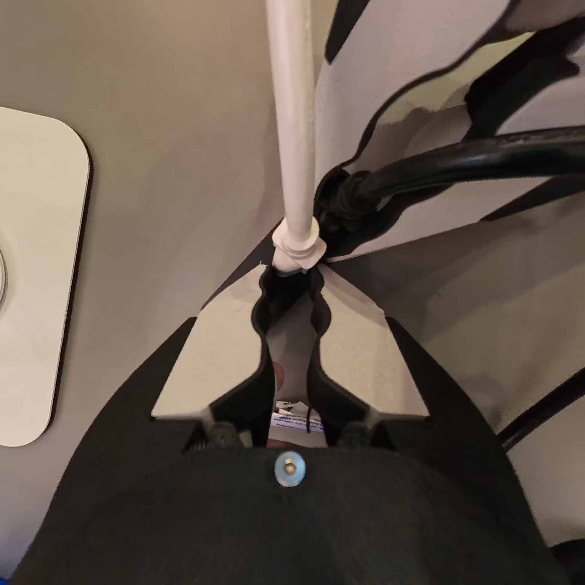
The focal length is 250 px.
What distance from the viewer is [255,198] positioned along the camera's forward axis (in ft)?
0.546

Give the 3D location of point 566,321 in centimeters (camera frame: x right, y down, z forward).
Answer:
(17.7, 1.8, 16.5)

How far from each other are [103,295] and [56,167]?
88mm

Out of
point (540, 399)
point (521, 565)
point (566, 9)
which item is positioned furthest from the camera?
point (540, 399)

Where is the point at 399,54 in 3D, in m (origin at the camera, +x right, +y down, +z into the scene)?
(0.027, -0.060, 0.063)

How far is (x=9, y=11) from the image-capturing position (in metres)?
0.161

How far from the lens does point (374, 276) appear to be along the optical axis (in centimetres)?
16.8

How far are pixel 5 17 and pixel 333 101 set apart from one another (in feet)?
0.810

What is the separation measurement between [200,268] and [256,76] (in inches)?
5.01

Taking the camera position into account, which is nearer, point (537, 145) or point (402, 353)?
point (537, 145)

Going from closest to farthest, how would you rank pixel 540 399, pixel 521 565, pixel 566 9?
pixel 521 565 < pixel 566 9 < pixel 540 399

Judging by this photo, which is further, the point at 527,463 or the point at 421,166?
the point at 527,463

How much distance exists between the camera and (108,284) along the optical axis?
0.570 ft

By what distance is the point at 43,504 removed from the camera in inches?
7.37

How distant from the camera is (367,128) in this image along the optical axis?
79 millimetres

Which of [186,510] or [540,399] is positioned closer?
[186,510]

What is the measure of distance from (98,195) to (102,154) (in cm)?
2.6

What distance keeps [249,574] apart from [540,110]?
0.114 meters

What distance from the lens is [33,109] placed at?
16.6cm

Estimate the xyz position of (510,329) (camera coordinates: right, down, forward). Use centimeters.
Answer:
(14.3, 2.3, 16.7)

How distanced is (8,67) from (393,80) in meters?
0.251

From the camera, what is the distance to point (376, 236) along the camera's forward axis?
0.104 m

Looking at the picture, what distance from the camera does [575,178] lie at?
0.236ft
